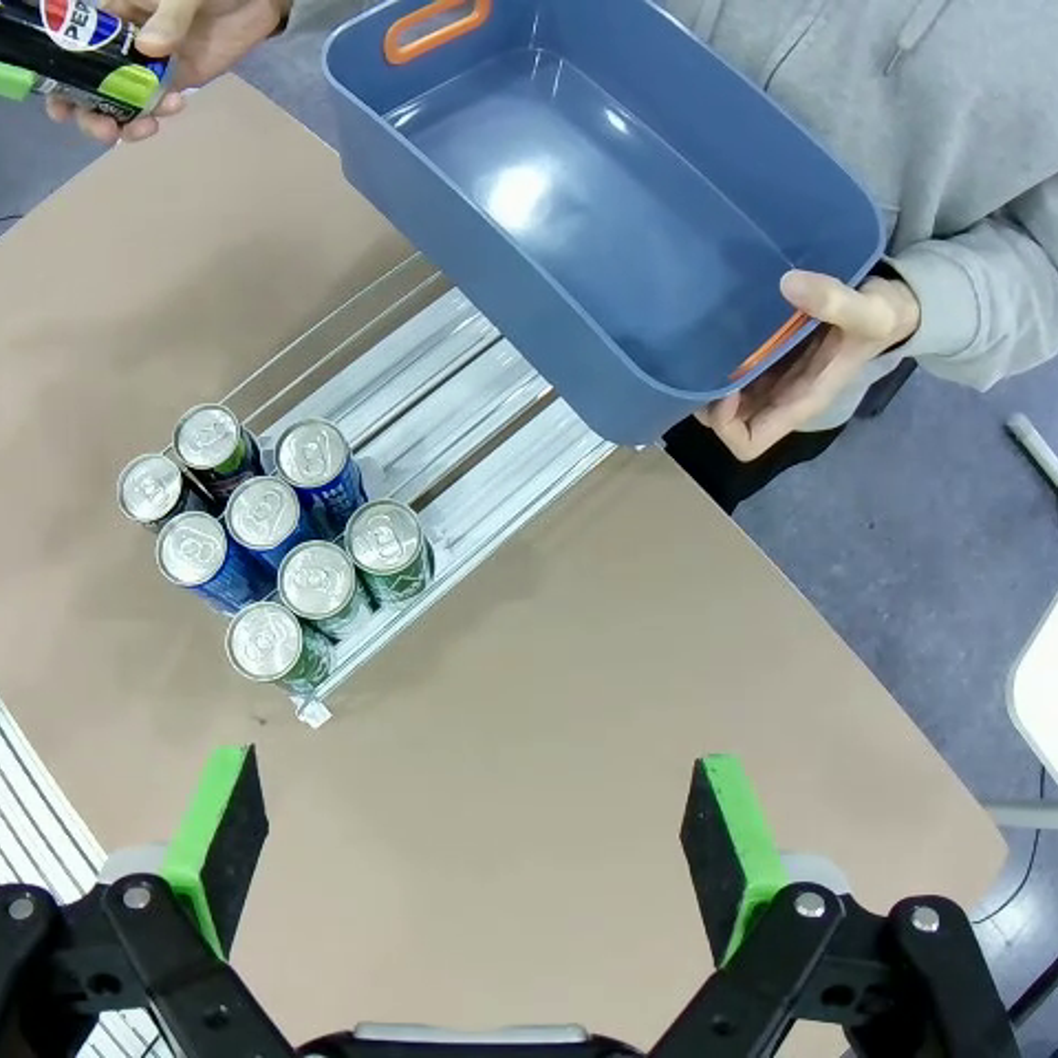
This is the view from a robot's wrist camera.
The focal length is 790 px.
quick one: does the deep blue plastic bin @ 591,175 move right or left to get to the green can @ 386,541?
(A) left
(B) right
A
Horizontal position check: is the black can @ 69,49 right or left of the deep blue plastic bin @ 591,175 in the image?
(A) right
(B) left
B
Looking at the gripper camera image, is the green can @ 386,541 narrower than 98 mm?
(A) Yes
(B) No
A
